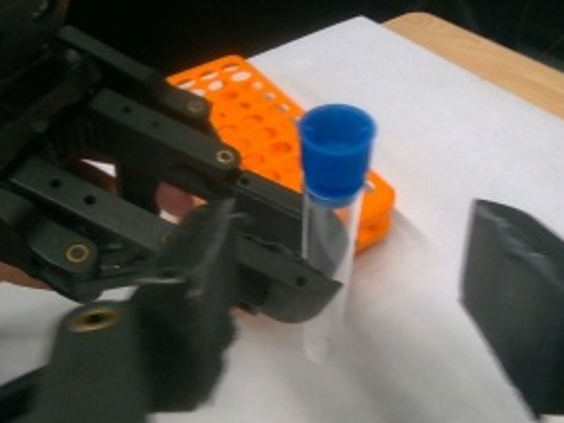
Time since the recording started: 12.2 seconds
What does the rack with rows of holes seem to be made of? It seems to be made of plastic.
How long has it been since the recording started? It has been 12.2 seconds since the recording started.
The surface at 186,311: more than 10 cm from the lens or not? Reply YES or NO. NO
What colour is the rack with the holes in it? Bright orange
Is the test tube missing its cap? No, the test tube has a cap on it.
